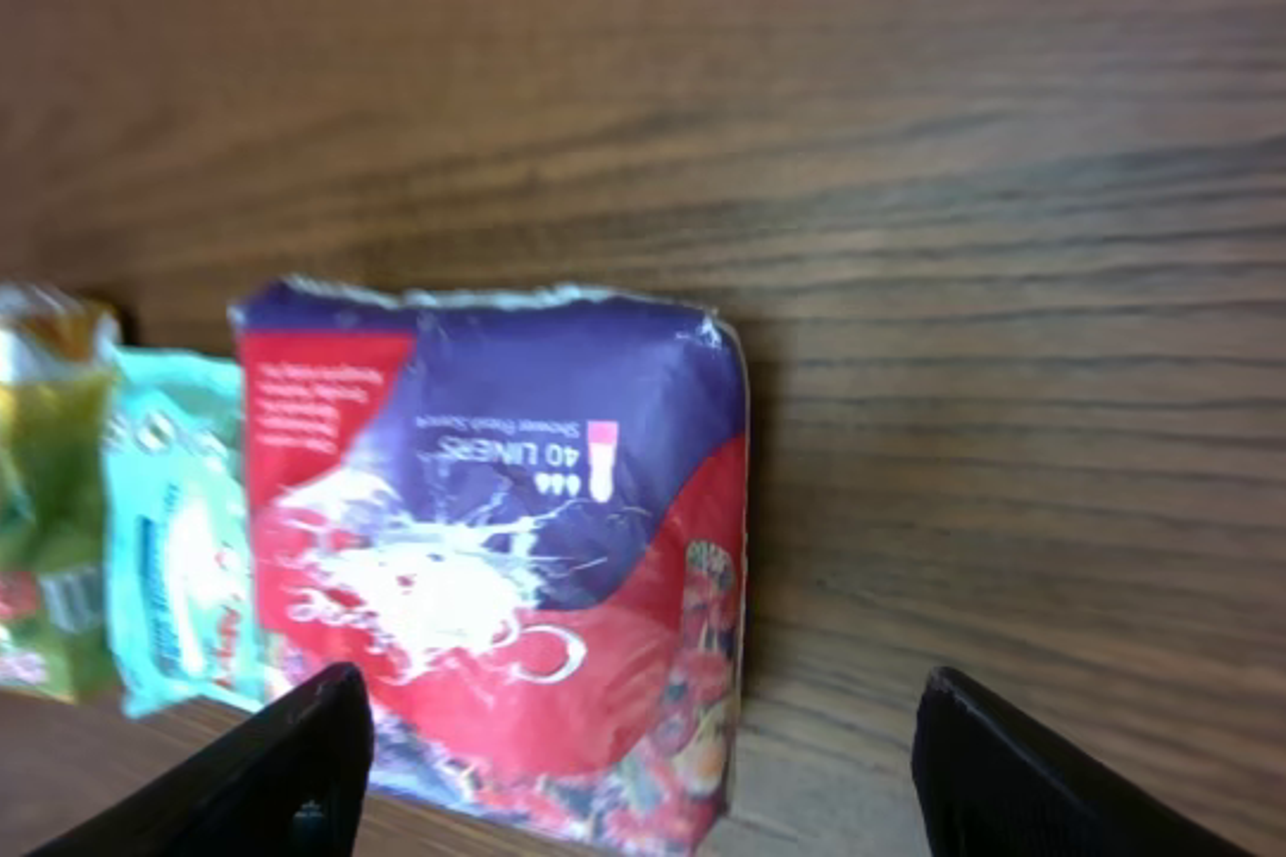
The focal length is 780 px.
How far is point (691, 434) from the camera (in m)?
0.16
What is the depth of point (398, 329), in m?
0.17
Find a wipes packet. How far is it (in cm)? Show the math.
Position in the image: (177, 546)
Endpoints: (164, 350), (189, 699)
Span in pixels = sqrt((189 - 164)**2 + (699 - 350)**2) = 350 px
Real span ~ 11.6 cm
Depth = focal length * real span / span in pixels = 780 * 11.6 / 350 = 25.9 cm
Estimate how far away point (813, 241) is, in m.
0.19
